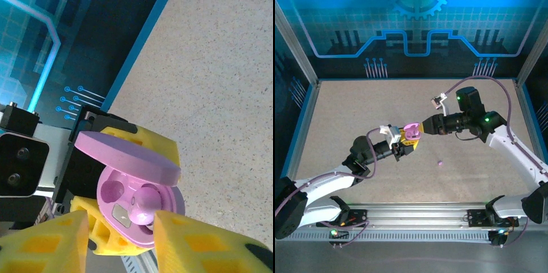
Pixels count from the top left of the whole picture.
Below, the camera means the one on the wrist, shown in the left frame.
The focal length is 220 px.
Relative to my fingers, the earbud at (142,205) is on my right.
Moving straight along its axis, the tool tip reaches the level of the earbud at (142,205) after 16 mm.
